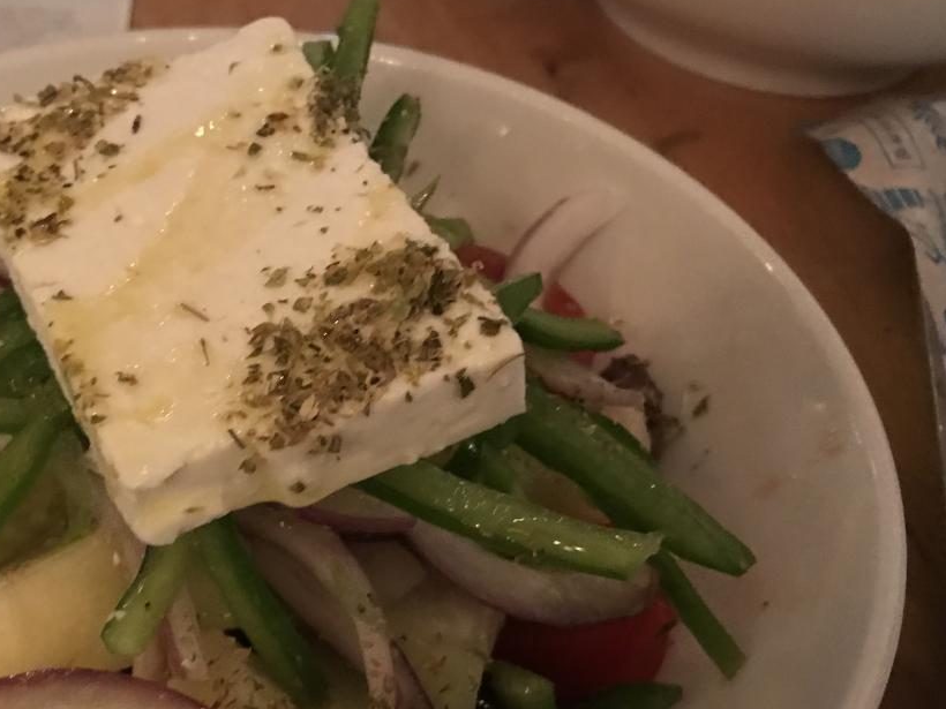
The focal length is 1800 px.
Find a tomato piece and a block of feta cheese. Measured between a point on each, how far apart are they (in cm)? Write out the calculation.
Tomato piece: at (592, 649), depth: about 29.0 cm
Block of feta cheese: at (232, 283), depth: about 27.0 cm
Offset in the image plane: about 8.1 cm
Depth offset = 29.0 - 27.0 = 2.0 cm
Total distance = sqrt(offset in the image plane^2 + depth offset^2) = sqrt(8.1^2 + 2.0^2) = 8.3 cm
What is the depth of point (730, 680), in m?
0.283
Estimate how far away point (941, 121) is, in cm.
39.3
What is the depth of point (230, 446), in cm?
25.0
